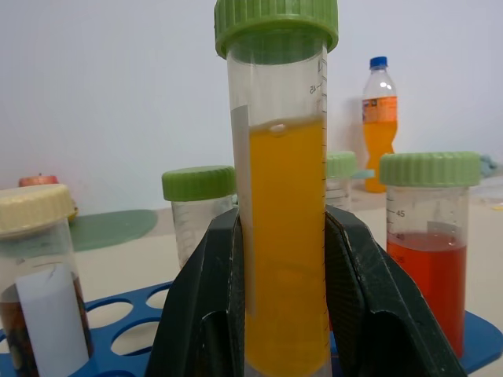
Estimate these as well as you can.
The green cap near 442,169 is where the orange bottle needs to go. Does it have to move closer to the camera or farther from the camera?
=> closer
Is the measured width of the green cap near 442,169 above 2.5 centimetres? Yes or no?
=> No.
The orange bottle is the goal: which vertical direction on screen gets the green cap near 442,169 there?
=> up
Would the orange bottle need to be nudged right or left to be horizontally centred in the image?
=> left
